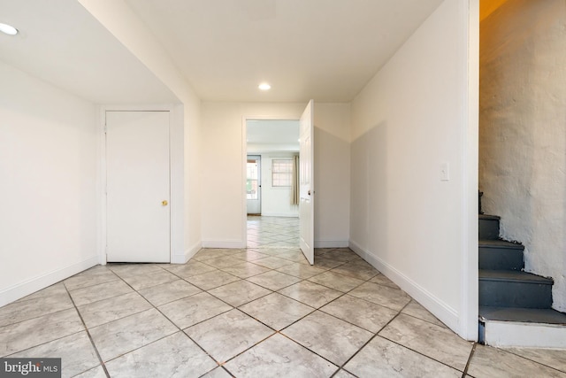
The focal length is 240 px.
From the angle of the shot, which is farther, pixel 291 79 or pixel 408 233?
pixel 291 79

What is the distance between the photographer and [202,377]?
4.13 ft

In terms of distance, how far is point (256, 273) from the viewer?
287 cm

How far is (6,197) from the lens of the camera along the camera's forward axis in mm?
2107

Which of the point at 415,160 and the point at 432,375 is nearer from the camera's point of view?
the point at 432,375

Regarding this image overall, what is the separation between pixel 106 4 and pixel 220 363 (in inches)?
95.1

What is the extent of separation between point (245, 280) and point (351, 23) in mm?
2719

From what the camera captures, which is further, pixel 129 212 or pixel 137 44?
pixel 129 212

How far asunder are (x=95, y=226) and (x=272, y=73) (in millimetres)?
3038

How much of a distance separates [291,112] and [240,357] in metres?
3.57

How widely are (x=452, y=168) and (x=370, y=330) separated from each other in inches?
51.1

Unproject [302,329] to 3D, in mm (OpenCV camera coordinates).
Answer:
(135, 998, 1700)

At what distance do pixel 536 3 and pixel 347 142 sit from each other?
2.49 meters

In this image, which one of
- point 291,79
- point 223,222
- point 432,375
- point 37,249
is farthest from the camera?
point 223,222

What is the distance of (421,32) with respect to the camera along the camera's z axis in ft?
6.97

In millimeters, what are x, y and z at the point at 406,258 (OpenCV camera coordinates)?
(1212, 687, 2354)

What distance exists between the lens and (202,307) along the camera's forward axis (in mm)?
2025

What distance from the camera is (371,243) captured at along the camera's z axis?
318 centimetres

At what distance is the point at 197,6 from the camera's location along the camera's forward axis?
1.91 meters

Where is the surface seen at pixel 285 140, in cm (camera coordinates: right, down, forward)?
(7, -144, 708)

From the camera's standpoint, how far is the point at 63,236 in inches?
105

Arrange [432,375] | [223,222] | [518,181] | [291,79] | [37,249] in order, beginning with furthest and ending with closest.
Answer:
[223,222]
[291,79]
[37,249]
[518,181]
[432,375]

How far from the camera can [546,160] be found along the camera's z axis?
179cm
